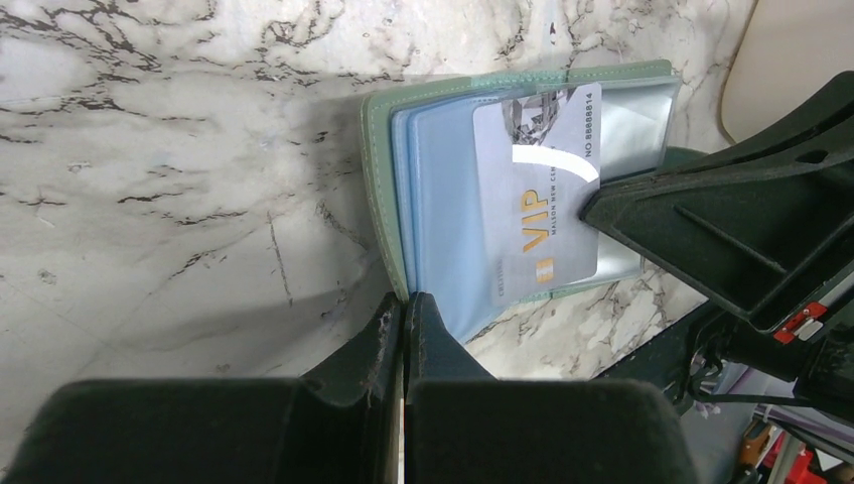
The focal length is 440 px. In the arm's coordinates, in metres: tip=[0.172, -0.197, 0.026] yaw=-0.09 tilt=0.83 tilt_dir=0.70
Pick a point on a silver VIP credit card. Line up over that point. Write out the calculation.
Silver VIP credit card: pixel (539, 202)
Where the gripper would land: (383, 286)
Gap right in the image ≈ 0.061 m
Gap up in the image ≈ 0.028 m
Image right, in the arm's axes = (cos(yaw), sin(yaw)) = (cos(-0.09), sin(-0.09)) = (0.996, -0.090)
Image up, in the arm's axes = (-sin(yaw), cos(yaw)) = (0.090, 0.996)
Move = gap right × image right + gap up × image up = 0.061 × (0.996, -0.090) + 0.028 × (0.090, 0.996) = (0.063, 0.022) m
Target = tip + move = (0.172, -0.197) + (0.063, 0.022) = (0.235, -0.175) m
Distance to move = √(0.063² + 0.022²) = 0.067 m
Lined up to begin with (within 0.02 m)? 0.067 ≥ 0.02, so no
